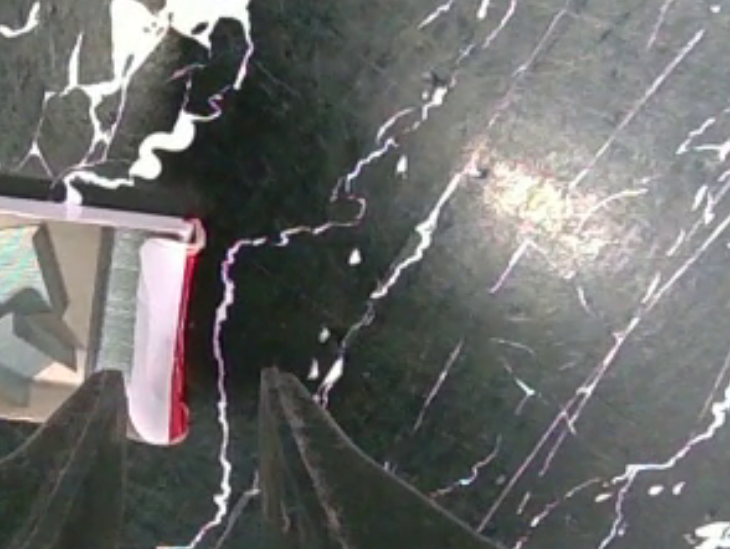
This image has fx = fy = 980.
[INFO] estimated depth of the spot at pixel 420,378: 0.170 m.
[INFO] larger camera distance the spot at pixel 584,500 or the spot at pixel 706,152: The spot at pixel 584,500.
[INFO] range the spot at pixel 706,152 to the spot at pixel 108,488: 0.099 m.
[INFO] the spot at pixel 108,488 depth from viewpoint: 0.113 m.
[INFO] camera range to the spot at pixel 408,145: 0.151 m.
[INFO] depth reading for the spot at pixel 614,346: 0.168 m.
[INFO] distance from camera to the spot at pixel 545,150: 0.152 m.
